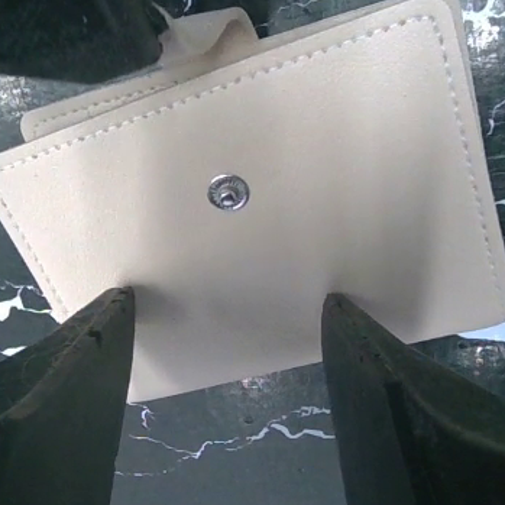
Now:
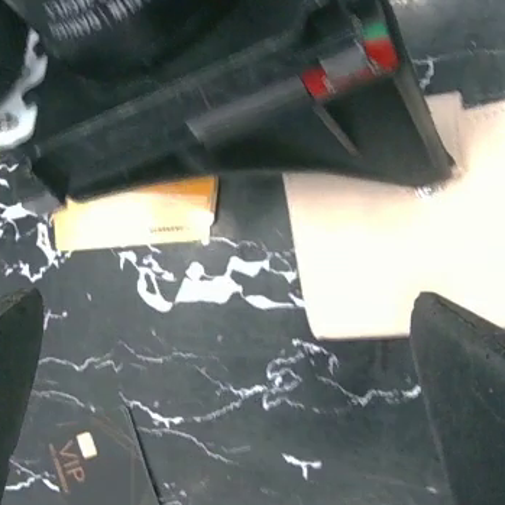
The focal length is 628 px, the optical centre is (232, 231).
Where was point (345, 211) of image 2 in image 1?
[107, 231]
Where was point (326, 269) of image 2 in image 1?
hidden
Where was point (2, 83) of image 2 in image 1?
out of view
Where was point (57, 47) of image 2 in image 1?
out of view
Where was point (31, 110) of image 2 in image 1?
out of view
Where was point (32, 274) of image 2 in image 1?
out of view
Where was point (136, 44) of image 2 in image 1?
out of view
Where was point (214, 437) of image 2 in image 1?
out of view
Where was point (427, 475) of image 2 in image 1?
out of view
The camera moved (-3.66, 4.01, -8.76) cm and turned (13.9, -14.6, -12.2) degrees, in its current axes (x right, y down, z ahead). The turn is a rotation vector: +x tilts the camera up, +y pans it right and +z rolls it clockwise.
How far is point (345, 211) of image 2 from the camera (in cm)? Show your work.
Match in image 1: (107, 231)
Lens distortion: small
With the camera's turn undone = (107, 231) rotated by (-13.9, 14.6, 12.2) degrees = (253, 375)
Parallax in y = 375 - 211 = 164 px
Pixels from centre = 375 - 231 = 144 px
Depth = (focal length · move down - pixels from centre · move ahead) / parallax = (628 · 4.01 - 144 · (-8.76)) / 164 = (2518.28 - (-1261.44)) / 164 = 3779.72 / 164 = 23.0 cm
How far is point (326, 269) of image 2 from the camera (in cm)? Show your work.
Match in image 1: hidden, so can't triangulate
Depth ≈ 23.4 cm
